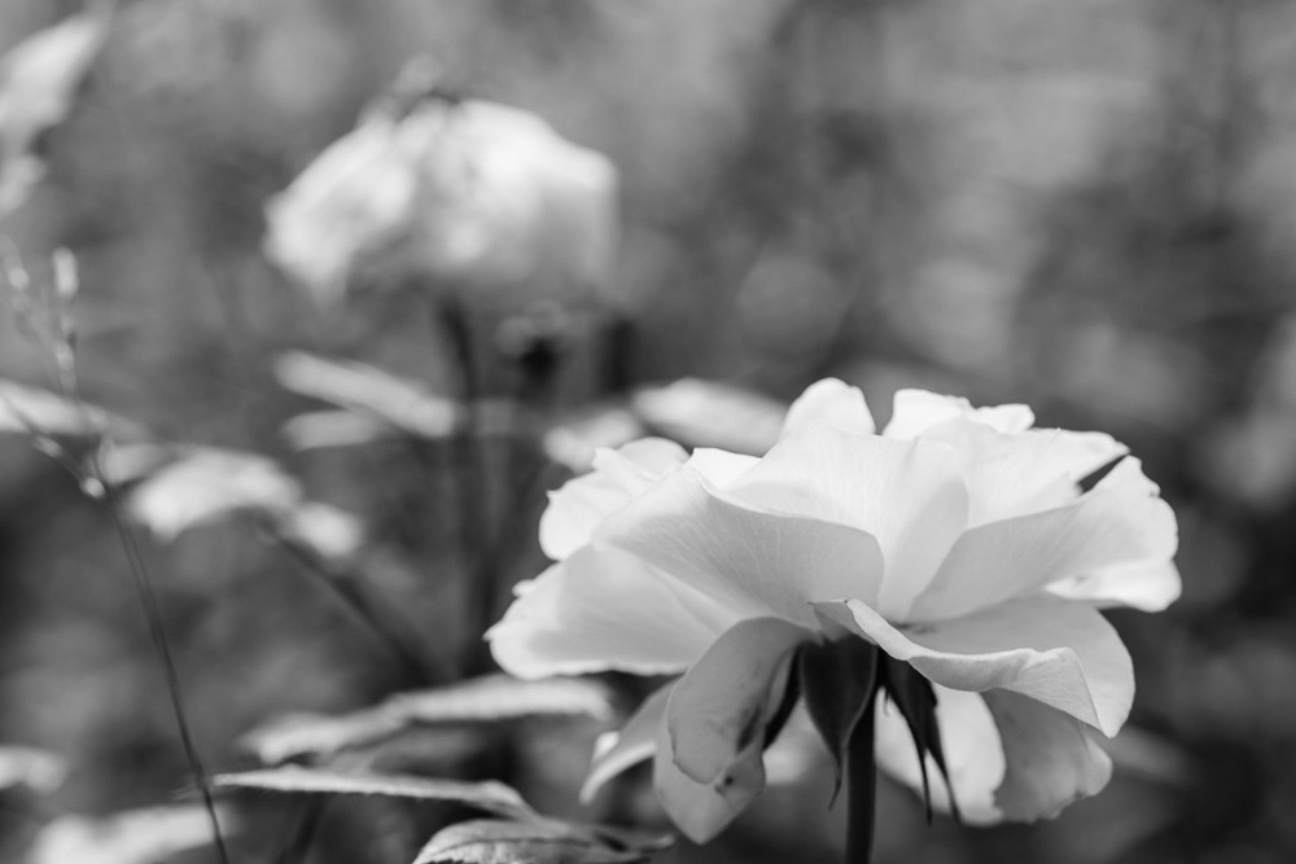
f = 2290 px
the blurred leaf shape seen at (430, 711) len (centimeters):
6
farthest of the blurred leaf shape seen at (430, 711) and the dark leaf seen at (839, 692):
blurred leaf shape
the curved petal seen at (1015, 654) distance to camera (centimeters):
25
